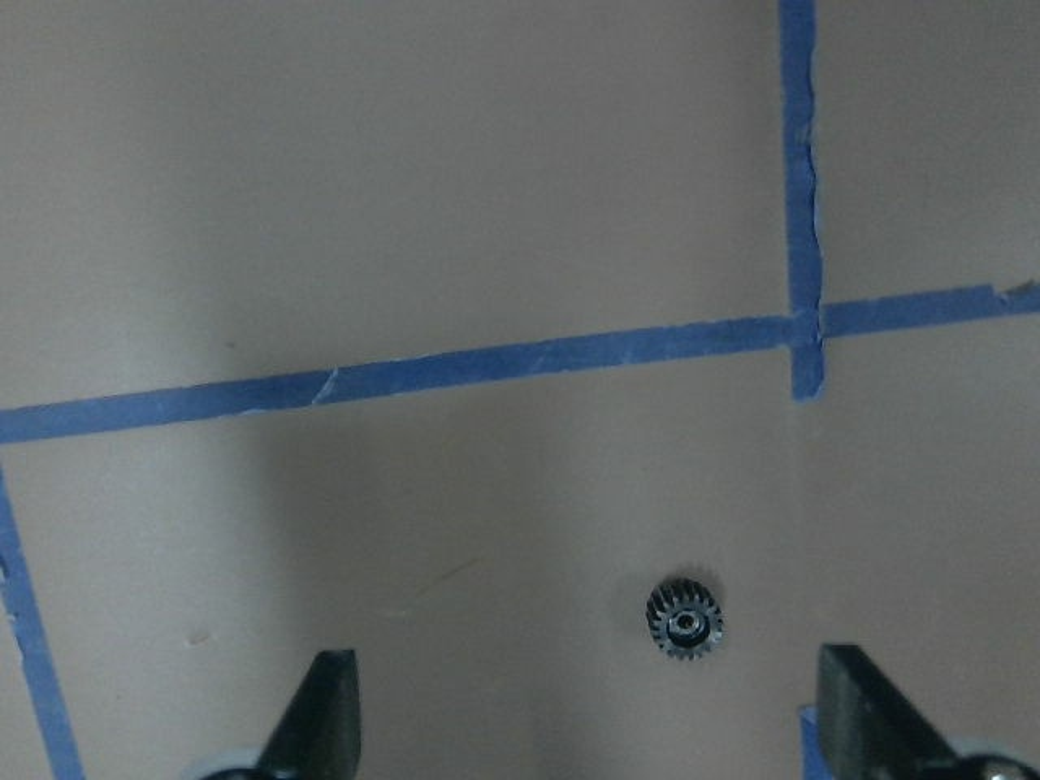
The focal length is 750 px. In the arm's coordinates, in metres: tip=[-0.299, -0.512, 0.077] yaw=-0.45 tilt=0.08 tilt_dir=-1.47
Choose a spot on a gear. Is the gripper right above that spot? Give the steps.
Gear: pixel (684, 616)
Spot straight below the gripper: (557, 541)
Gap right in the picture ≈ 0.039 m
Gap up in the picture ≈ -0.026 m
Picture right, in the arm's axes = (cos(yaw), sin(yaw)) = (cos(-0.45), sin(-0.45)) = (0.900, -0.435)
Picture up, in the arm's axes = (-sin(yaw), cos(yaw)) = (0.435, 0.900)
Move = gap right × picture right + gap up × picture up = 0.039 × (0.900, -0.435) + (-0.026) × (0.435, 0.900) = (0.024, -0.040) m
New position = tip + move = (-0.299, -0.512) + (0.024, -0.040) = (-0.275, -0.552) m
Length of the move = √(0.024² + (-0.040)²) = 0.047 m
Lined up (within 0.02 m)? 0.047 ≥ 0.02, so no
